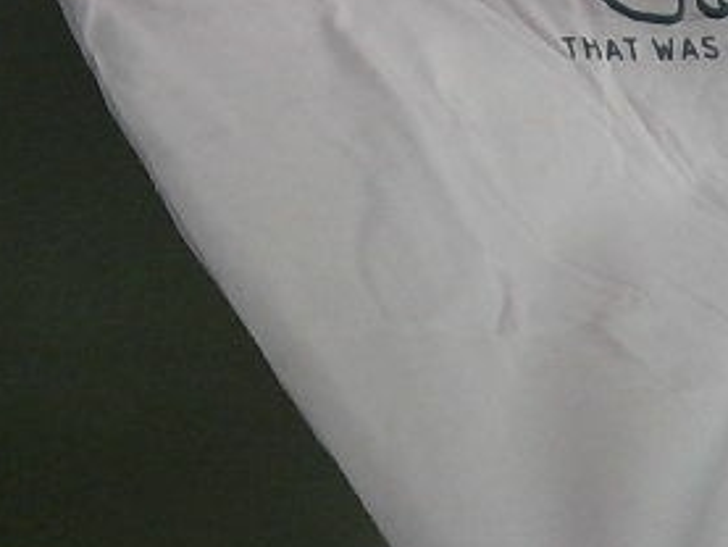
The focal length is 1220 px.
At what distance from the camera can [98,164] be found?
448mm

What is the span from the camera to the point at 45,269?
1.467 ft

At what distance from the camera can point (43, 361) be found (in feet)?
1.473

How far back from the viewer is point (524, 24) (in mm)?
477

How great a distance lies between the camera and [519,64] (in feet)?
1.538

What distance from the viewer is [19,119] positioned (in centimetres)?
44.2

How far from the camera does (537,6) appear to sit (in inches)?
18.82

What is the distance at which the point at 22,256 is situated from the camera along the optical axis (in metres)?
0.445

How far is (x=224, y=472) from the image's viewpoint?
46.5 centimetres
